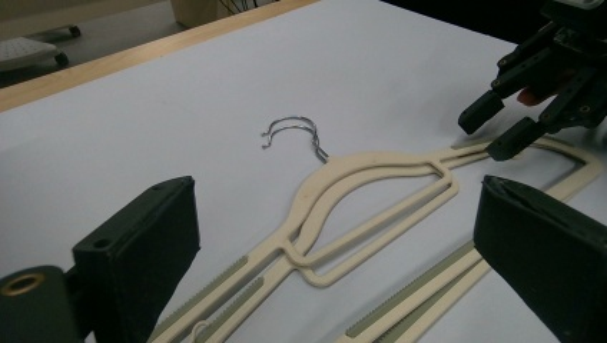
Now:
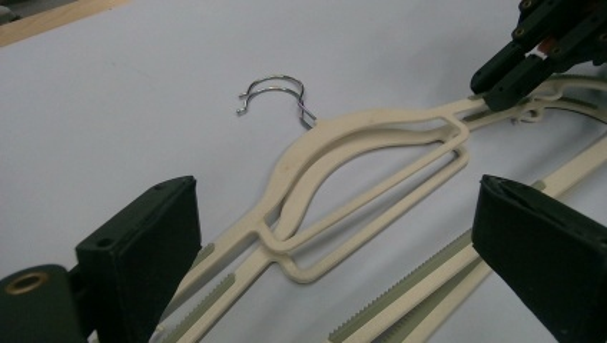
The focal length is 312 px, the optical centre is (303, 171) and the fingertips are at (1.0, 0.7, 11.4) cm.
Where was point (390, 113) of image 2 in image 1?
[389, 156]
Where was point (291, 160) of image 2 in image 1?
[309, 189]
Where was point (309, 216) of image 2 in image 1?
[325, 235]
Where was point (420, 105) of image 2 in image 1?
[417, 150]
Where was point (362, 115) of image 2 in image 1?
[367, 155]
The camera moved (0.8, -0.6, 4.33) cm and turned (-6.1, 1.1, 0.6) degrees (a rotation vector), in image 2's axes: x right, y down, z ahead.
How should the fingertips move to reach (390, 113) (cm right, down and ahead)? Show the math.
Match in image 1: (389, 156)
Lens distortion: small
With the camera's turn undone = (389, 156) rotated by (6.1, -1.1, -0.6) degrees = (383, 122)
Parallax in y = 122 - 113 = 9 px, too small to triangulate
Depth by eye ≈ 23.2 cm
Right of the camera = (x - centre x) · depth / focal length = (390 - 303) · 23.2 / 312 = 6.5 cm
Down from the camera = (y - centre y) · depth / focal length = (113 - 171) · 23.2 / 312 = -4.3 cm
From the fingertips = (right, down, depth) - fingertips = (6.5, -4.3, 23.2) - (1.0, 0.7, 11.4) = (5.5, -5.0, 11.8) cm
Between the fingers? no
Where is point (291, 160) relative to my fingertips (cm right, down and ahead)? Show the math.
Match in image 1: (309, 189)
Lens distortion: small
With the camera's turn undone = (309, 189) rotated by (6.1, -1.1, -0.6) degrees = (303, 156)
Parallax in x = 303 - 291 = 12 px
Pixels from centre = 303 - 303 = 0 px
Depth = (focal length · move right - pixels from centre · move ahead) / parallax = (312 · 0.8 - 0 · 4.33) / 12 = (249.6 - 0) / 12 = 249.6 / 12 = 20.8 cm
Right of the camera = (x - centre x) · depth / focal length = (291 - 303) · 20.8 / 312 = -0.8 cm
Down from the camera = (y - centre y) · depth / focal length = (160 - 171) · 20.8 / 312 = -0.7 cm
From the fingertips = (right, down, depth) - fingertips = (-0.8, -0.7, 20.8) - (1.0, 0.7, 11.4) = (-1.8, -1.4, 9.4) cm
Between the fingers? no
